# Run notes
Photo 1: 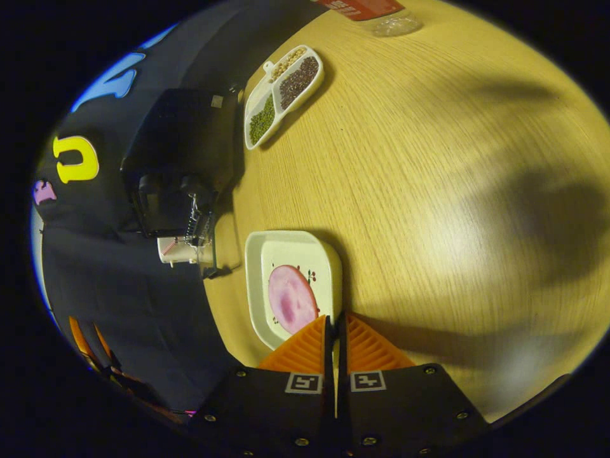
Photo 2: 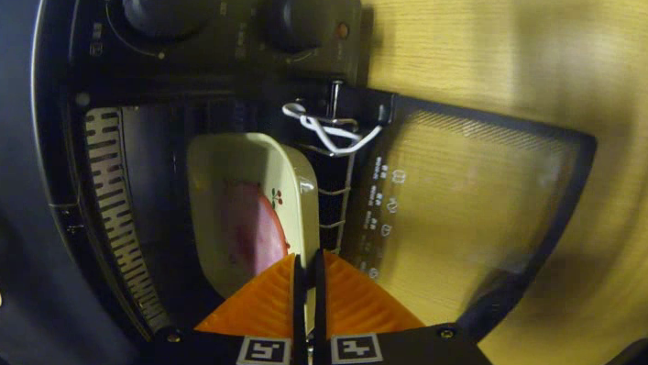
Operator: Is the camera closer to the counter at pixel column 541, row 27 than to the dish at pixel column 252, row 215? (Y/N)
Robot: Y
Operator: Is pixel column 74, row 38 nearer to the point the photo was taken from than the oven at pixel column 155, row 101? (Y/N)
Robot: Y
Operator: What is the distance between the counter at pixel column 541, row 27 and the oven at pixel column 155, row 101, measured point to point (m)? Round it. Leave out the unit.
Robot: 0.19
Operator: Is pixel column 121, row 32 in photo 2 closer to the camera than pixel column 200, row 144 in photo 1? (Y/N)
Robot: Y
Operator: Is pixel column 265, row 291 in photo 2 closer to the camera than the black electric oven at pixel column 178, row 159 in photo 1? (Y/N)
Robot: Y
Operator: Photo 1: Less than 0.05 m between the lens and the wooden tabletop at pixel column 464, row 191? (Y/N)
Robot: N
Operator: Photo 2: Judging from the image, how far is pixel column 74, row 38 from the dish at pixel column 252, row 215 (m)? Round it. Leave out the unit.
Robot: 0.15
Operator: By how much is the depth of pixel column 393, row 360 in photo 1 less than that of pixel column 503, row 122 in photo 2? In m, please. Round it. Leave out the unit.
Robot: 0.07
